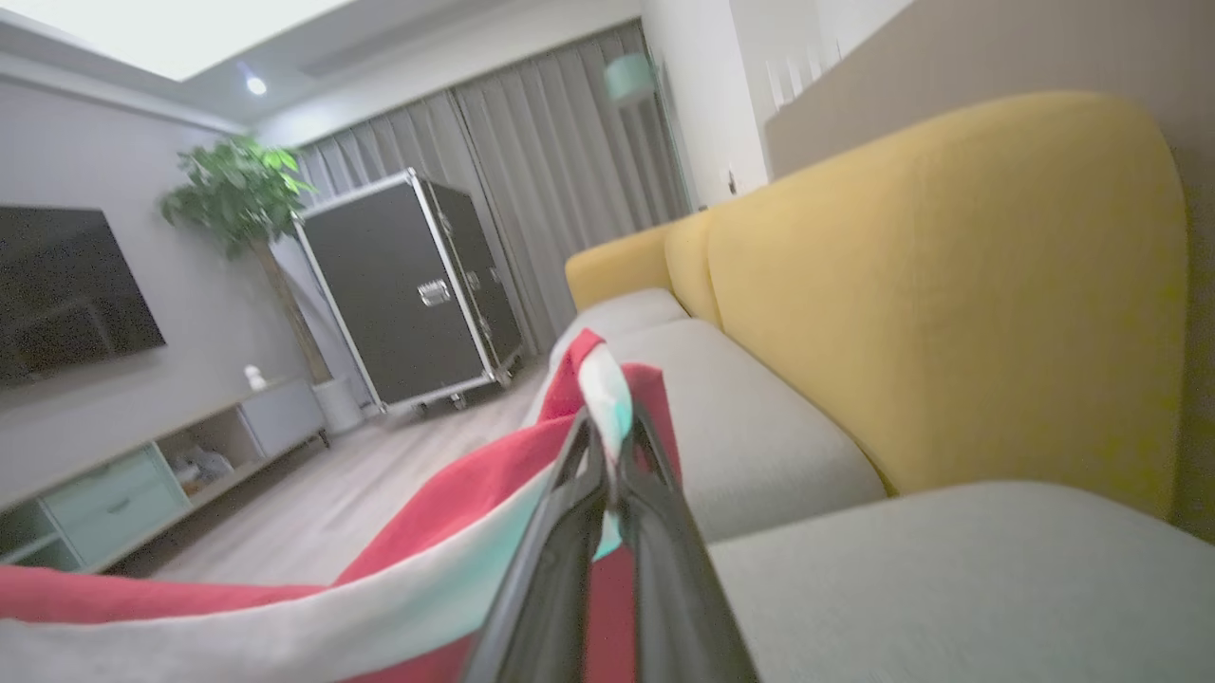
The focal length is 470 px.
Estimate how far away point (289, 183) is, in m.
2.90
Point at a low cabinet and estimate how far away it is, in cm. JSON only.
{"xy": [123, 475], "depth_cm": 172.6}
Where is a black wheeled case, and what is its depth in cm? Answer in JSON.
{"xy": [407, 284], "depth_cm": 249.9}
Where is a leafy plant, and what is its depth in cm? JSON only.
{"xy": [238, 190], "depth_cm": 270.2}
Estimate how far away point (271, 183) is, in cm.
281.7
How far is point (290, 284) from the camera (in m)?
3.19
